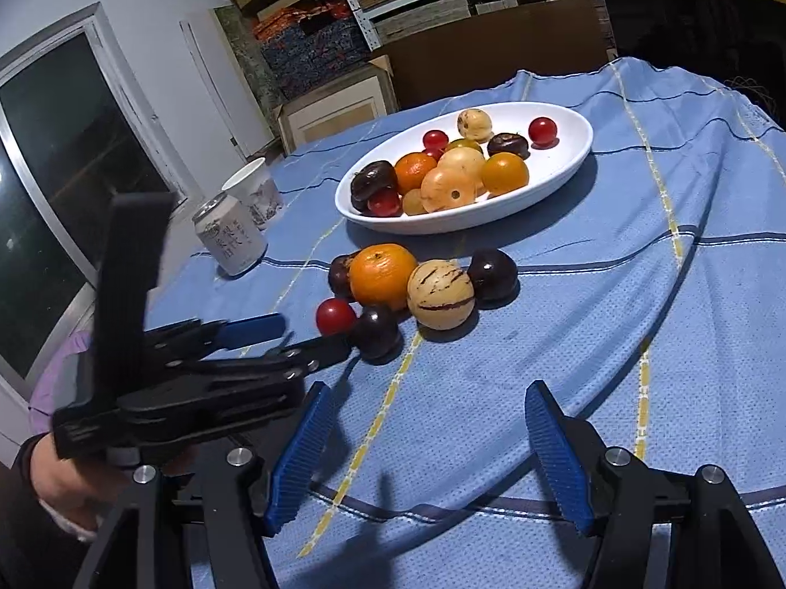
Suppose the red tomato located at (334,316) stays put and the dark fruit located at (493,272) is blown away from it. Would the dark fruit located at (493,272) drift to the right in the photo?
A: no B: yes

B

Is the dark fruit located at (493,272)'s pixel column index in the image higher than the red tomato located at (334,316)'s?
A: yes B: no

A

